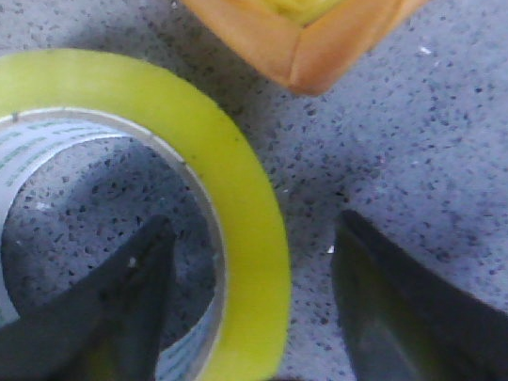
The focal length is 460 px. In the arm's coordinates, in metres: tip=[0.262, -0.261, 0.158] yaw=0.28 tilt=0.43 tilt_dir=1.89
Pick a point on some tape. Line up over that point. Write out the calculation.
Tape: at (23, 107)
Going straight down, the gripper lands at: (249, 268)
Error right in the image: about -0.055 m
Error up in the image: about 0.037 m
Image right, in the arm's axes = (cos(yaw), sin(yaw)) = (cos(0.28), sin(0.28)) = (0.961, 0.276)
Image up, in the arm's axes = (-sin(yaw), cos(yaw)) = (-0.276, 0.961)
Move = error right * image right + error up * image up = -0.055 * (0.961, 0.276) + 0.037 * (-0.276, 0.961) = (-0.063, 0.020) m
Target = tip + move = (0.262, -0.261) + (-0.063, 0.020) = (0.199, -0.241) m
Length of the move = sqrt((-0.063)^2 + 0.020^2) = 0.066 m
Lined up before moving (within 0.02 m)? 0.066 >= 0.02, so no
